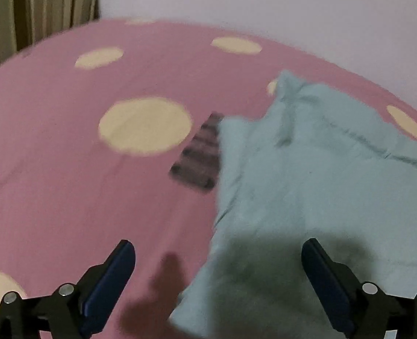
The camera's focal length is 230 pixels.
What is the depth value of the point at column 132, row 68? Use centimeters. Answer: 33.8
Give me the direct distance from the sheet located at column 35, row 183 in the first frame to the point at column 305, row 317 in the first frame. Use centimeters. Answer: 24.6
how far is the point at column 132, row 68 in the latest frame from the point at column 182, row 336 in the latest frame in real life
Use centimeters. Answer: 37.1
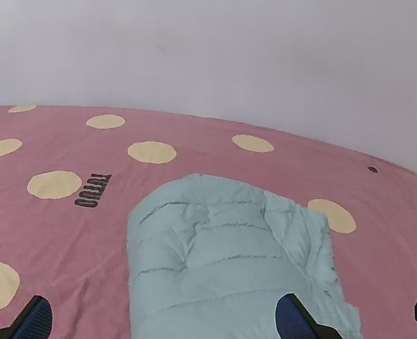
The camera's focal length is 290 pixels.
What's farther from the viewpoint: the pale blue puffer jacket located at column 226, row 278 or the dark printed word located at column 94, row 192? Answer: dark printed word
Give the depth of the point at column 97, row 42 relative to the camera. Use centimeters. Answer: 80.9
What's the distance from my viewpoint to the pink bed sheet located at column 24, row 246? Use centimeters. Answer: 33.4
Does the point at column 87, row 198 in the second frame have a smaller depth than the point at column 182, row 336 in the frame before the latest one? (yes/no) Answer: no
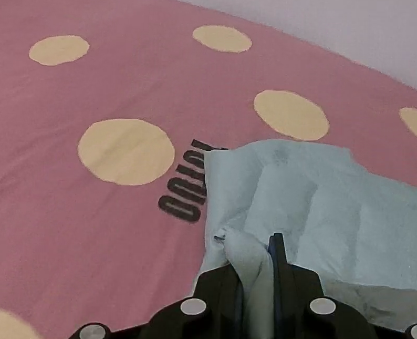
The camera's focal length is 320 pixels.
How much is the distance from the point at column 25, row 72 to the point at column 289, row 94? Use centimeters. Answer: 40.0
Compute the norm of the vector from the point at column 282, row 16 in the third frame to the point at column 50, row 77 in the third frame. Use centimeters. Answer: 47.8
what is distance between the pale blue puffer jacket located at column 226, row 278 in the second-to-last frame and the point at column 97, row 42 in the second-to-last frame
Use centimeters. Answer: 83.5
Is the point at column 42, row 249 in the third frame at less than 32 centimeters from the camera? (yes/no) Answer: yes
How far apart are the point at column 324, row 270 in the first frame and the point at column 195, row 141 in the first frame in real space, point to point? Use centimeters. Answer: 17.3
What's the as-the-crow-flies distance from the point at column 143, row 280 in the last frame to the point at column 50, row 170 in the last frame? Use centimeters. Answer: 15.1
